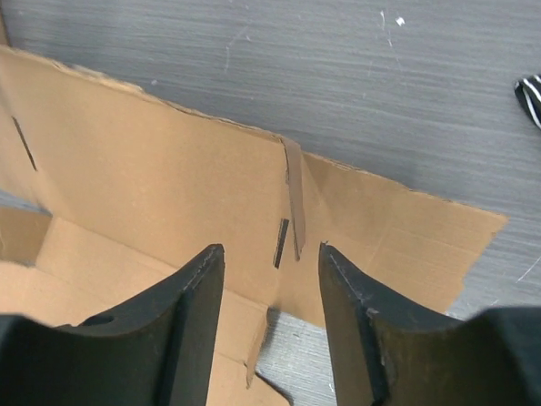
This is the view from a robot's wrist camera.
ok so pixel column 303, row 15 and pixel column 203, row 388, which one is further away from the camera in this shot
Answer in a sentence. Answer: When pixel column 303, row 15 and pixel column 203, row 388 are compared by camera distance, the farther is pixel column 303, row 15.
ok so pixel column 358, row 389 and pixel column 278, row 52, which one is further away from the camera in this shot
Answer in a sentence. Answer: When pixel column 358, row 389 and pixel column 278, row 52 are compared by camera distance, the farther is pixel column 278, row 52.
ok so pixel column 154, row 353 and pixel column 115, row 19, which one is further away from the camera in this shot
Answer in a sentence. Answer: When pixel column 154, row 353 and pixel column 115, row 19 are compared by camera distance, the farther is pixel column 115, row 19.
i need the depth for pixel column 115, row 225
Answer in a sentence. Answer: The estimated depth of pixel column 115, row 225 from the camera is 0.355 m.
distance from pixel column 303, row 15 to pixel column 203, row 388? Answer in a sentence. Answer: The distance separating pixel column 303, row 15 and pixel column 203, row 388 is roughly 0.364 m.
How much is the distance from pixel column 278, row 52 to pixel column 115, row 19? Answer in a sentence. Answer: The Euclidean distance from pixel column 278, row 52 to pixel column 115, row 19 measures 0.196 m.
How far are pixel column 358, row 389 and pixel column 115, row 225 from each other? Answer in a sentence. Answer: The estimated distance from pixel column 115, row 225 to pixel column 358, row 389 is 0.326 m.
